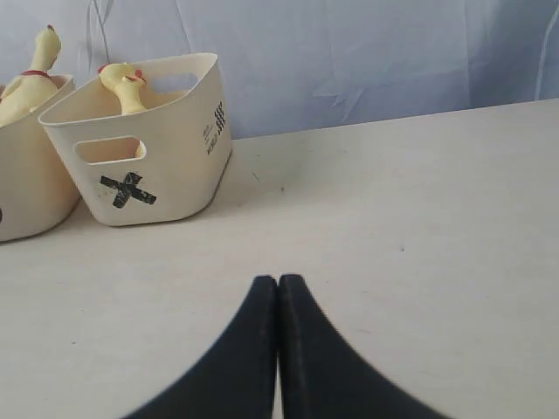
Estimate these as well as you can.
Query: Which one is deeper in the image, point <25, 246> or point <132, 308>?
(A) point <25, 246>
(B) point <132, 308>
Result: (A)
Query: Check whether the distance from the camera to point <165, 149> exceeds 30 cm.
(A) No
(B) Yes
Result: (B)
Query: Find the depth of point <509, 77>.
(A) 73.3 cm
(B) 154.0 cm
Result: (A)
